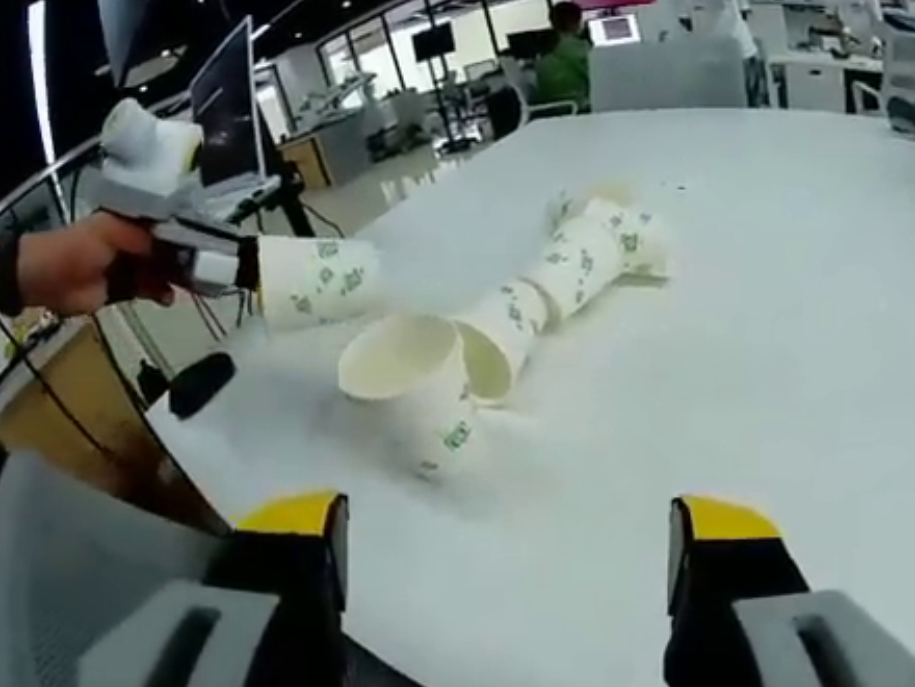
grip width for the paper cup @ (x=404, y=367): 6.0 centimeters
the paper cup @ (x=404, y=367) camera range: 25.4 centimeters
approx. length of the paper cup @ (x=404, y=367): 9.6 centimeters
